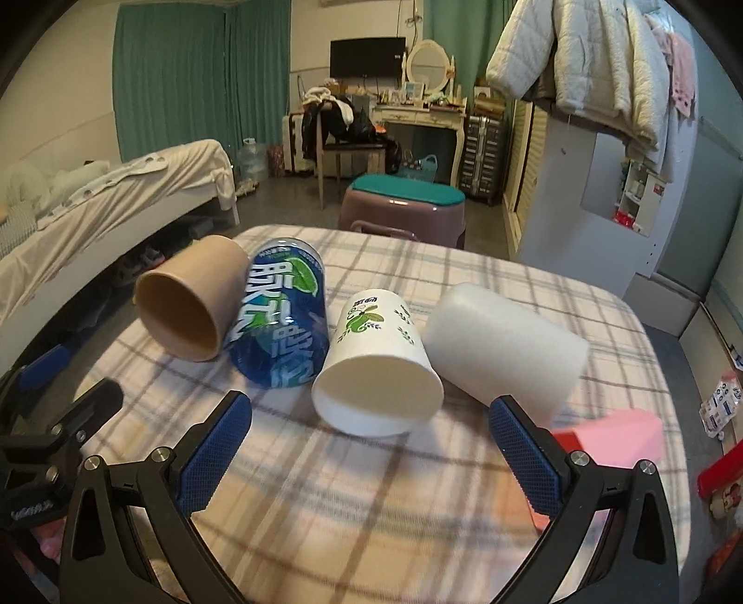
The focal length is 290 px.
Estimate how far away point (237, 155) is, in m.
2.307
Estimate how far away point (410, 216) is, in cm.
64.4
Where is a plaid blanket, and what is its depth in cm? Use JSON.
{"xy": [316, 515], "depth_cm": 12.9}
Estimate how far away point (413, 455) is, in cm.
16.0
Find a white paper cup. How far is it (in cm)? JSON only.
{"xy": [377, 384], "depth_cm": 14.4}
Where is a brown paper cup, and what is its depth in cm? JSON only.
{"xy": [199, 273], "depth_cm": 18.1}
